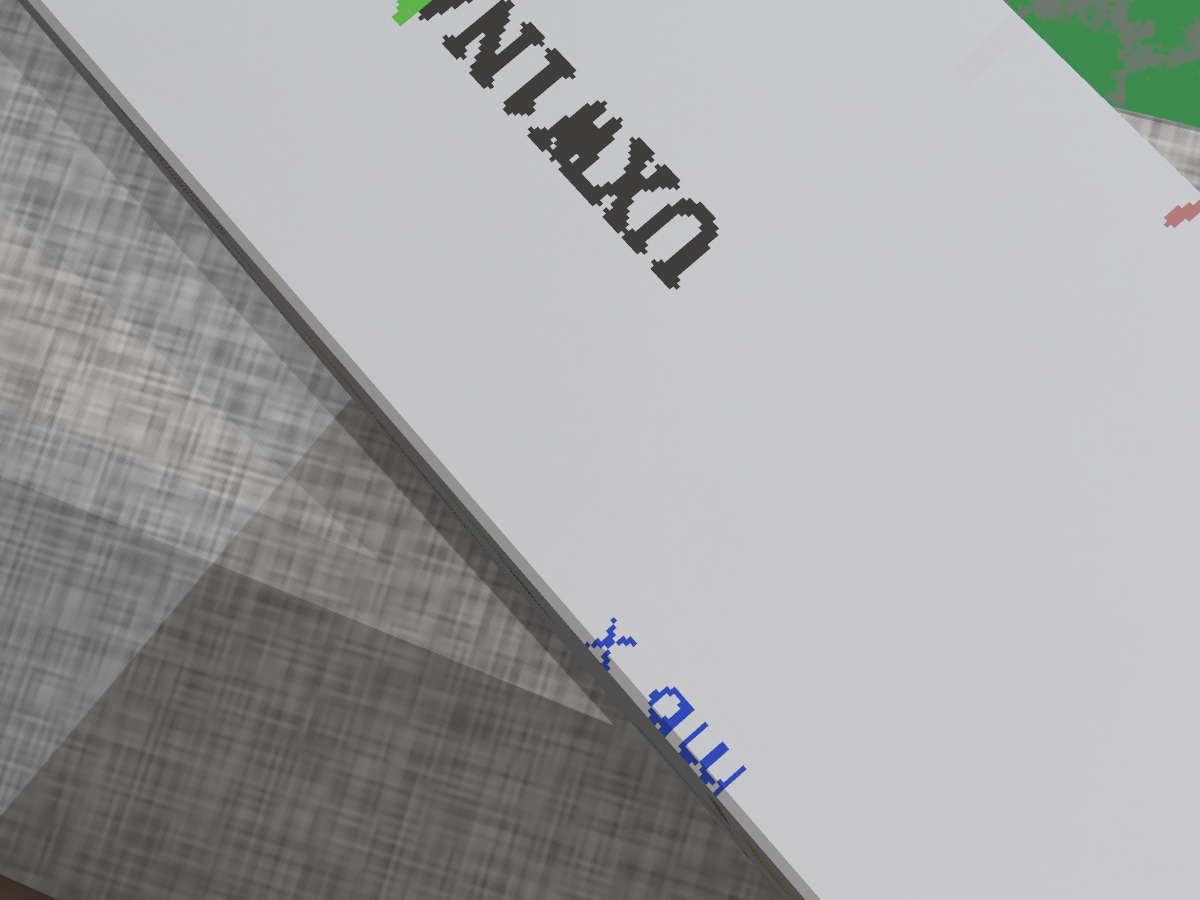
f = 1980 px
Q: Could you figure out which of the surface at column 462, row 562 and the surface at column 617, row 521 is farther away?
A: The surface at column 462, row 562
Q: As seen in the photo, which lies farther from the camera: the surface at column 1069, row 783 or the surface at column 207, row 513?
A: The surface at column 207, row 513
Q: For this image, is the surface at column 5, row 896 less than 10 in away from the camera? Write 1 for yes and 0 for no.
A: 0
Q: How far from the camera would you say the surface at column 283, row 160 is?
A: 6.0 in
Q: distance the surface at column 283, row 160 and the surface at column 462, row 562
A: 11.2 in
Q: Quick one: depth of the surface at column 725, row 462?
A: 5.7 in
Q: Now find how far the surface at column 5, row 896 is from the surface at column 725, row 462.
A: 11.8 in
Q: Using depth, how far is the surface at column 207, row 513 from the surface at column 617, row 521?
A: 12.2 in
